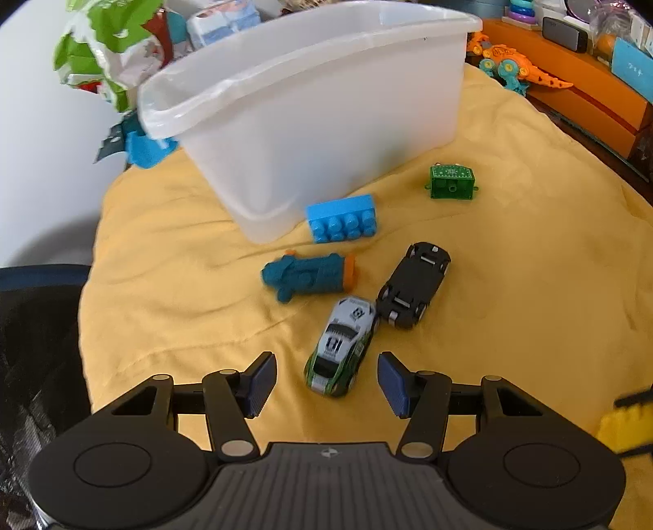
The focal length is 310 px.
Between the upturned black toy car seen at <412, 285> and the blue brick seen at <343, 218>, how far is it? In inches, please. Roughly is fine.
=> 3 inches
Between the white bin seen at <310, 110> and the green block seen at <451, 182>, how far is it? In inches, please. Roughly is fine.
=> 5 inches
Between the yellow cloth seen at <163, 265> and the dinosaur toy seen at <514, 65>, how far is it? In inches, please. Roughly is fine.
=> 19 inches
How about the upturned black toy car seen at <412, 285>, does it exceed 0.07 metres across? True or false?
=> false
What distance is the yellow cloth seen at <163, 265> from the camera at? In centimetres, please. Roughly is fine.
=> 25 centimetres
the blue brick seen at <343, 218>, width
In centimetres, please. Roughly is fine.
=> 3 centimetres
